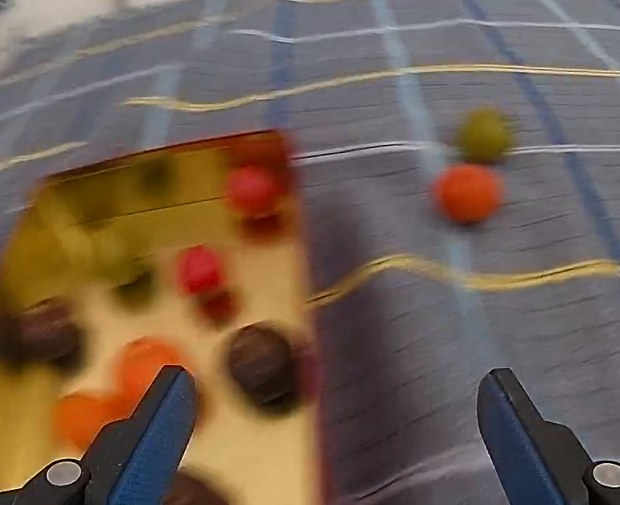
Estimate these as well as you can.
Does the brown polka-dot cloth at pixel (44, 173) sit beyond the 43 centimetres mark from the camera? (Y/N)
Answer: I can't tell, because I don't see any brown polka-dot cloth.
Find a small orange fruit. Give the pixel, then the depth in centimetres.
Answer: (466, 193), 26.1 centimetres
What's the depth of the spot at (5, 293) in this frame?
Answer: ~24.5 centimetres
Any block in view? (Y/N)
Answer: N
